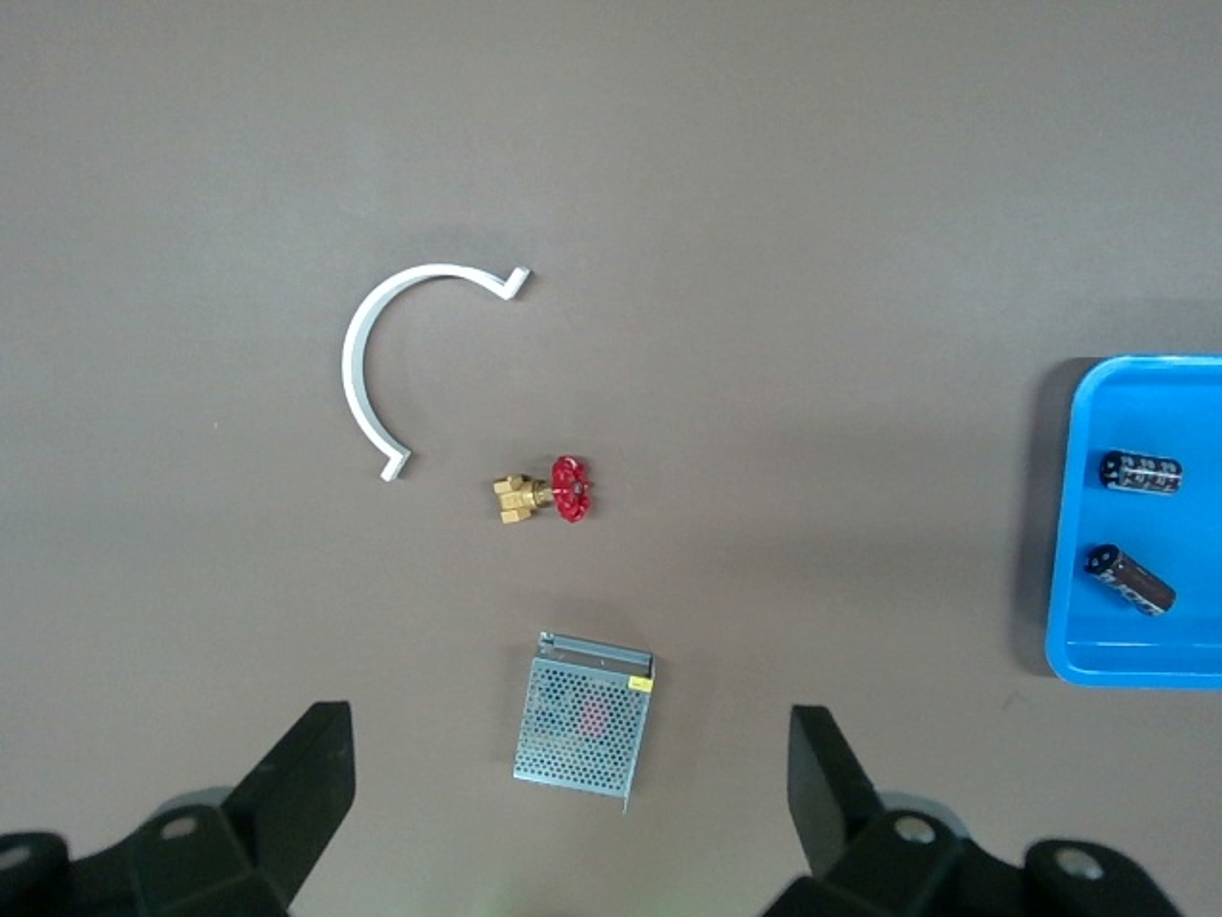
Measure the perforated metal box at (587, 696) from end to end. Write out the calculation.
True span ≈ 12.1 cm
Edges: (568, 787), (598, 645)
Span in the image = sqrt((598 - 568)^2 + (787 - 645)^2) = 145 px
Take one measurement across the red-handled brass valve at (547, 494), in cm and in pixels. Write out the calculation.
True span ≈ 7.4 cm
Edges: (500, 509), (588, 482)
Span in the image = sqrt((588 - 500)^2 + (509 - 482)^2) = 92 px
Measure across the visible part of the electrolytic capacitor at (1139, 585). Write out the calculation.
True span ≈ 7.1 cm
Edges: (1093, 552), (1169, 607)
Span in the image = sqrt((1169 - 1093)^2 + (607 - 552)^2) = 94 px
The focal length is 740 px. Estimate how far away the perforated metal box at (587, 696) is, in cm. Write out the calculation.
Distance = focal length * true span / span in the image = 740 * 12.1 / 145 = 61.8 cm
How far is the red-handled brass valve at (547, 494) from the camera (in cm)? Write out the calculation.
Distance = focal length * true span / span in the image = 740 * 7.4 / 92 = 59.5 cm
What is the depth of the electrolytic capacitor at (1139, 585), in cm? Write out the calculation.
Distance = focal length * true span / span in the image = 740 * 7.1 / 94 = 55.9 cm
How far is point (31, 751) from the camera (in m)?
0.67
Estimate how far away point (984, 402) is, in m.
0.58
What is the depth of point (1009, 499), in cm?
59.6
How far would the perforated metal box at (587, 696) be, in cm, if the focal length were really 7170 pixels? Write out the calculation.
Distance = focal length * true span / span in the image = 7170 * 12.1 / 145 = 598.3 cm
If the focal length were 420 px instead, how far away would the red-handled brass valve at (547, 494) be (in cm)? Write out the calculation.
Distance = focal length * true span / span in the image = 420 * 7.4 / 92 = 33.8 cm
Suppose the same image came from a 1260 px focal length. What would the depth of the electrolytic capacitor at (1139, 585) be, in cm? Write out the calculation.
Distance = focal length * true span / span in the image = 1260 * 7.1 / 94 = 95.2 cm
